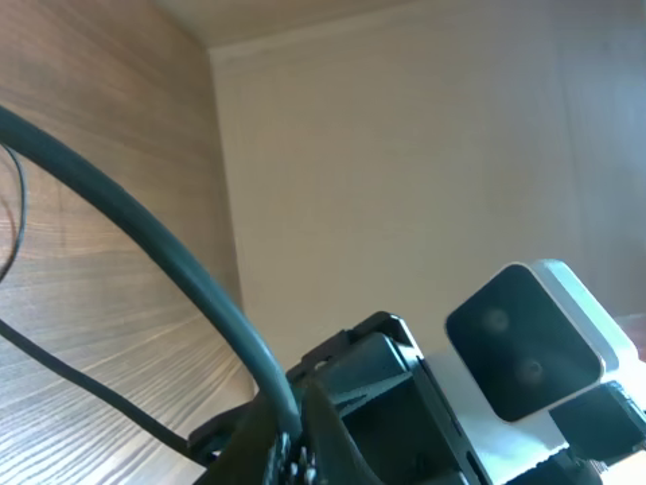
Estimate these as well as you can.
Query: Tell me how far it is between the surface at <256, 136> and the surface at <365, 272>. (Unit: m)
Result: 0.359
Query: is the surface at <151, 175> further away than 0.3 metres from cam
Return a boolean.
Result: true
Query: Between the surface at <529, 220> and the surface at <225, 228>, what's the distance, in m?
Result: 0.577
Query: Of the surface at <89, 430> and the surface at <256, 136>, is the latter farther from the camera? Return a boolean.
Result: true
